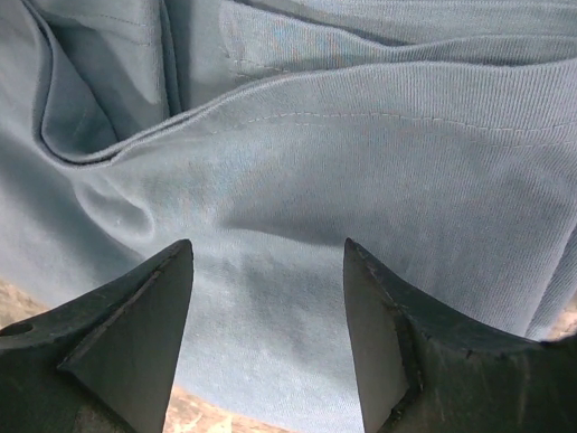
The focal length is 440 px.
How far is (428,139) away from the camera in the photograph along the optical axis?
123 mm

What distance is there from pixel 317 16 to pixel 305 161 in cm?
4.4

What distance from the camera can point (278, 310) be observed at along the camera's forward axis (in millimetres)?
169

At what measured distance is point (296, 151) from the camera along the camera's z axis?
140mm

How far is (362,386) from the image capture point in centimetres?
11.1

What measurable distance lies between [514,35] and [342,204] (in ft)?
0.22

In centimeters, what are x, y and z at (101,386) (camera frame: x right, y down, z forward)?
(-3.2, 2.9, 7.6)

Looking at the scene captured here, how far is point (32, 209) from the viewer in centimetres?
19.6

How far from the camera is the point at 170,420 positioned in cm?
30.1

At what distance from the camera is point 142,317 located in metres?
0.10

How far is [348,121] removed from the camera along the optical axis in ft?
0.43

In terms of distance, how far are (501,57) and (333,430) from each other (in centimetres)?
15.2

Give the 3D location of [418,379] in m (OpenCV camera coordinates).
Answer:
(0.020, 0.024, 0.067)

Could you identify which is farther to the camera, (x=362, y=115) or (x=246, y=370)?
(x=246, y=370)

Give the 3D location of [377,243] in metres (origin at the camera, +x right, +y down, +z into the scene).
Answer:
(0.029, 0.009, 0.145)

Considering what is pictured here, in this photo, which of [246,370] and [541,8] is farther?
[246,370]

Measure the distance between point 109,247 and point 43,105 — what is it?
6.8cm

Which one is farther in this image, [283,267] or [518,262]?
[283,267]

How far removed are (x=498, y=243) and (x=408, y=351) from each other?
0.07 meters

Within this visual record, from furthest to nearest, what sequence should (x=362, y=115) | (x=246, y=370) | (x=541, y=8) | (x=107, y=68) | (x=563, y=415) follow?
1. (x=246, y=370)
2. (x=107, y=68)
3. (x=362, y=115)
4. (x=541, y=8)
5. (x=563, y=415)

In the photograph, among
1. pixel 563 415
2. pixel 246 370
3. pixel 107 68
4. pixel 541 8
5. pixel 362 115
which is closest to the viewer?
pixel 563 415

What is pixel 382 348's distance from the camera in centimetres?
8.8

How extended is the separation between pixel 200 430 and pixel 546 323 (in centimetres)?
22.9
